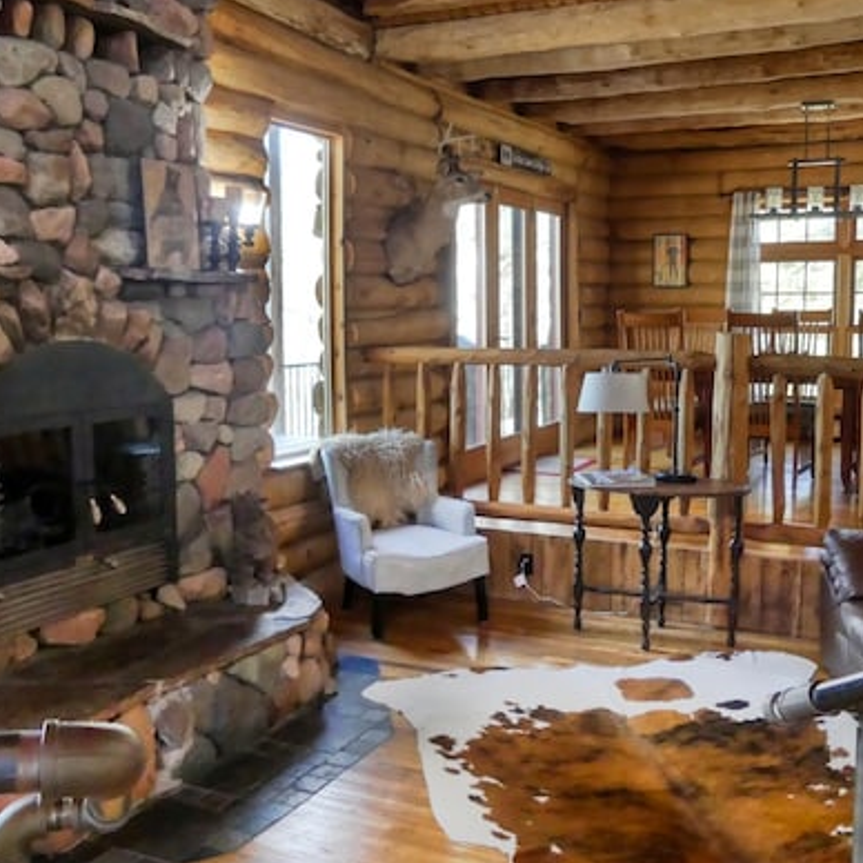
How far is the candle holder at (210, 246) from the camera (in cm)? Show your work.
Opposite edges: (210, 220), (210, 272)
Real span ≈ 19.3 cm
Span in pixels = 272 - 220 = 52 px
Focal length ≈ 1110 px
Distance = focal length * real span / span in pixels = 1110 * 19.3 / 52 = 412.0 cm
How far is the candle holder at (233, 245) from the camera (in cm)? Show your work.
Opposite edges: (231, 224), (233, 272)
Real span ≈ 18.4 cm
Span in pixels = sqrt((233 - 231)^2 + (272 - 224)^2) = 48 px
Distance = focal length * real span / span in pixels = 1110 * 18.4 / 48 = 425.5 cm
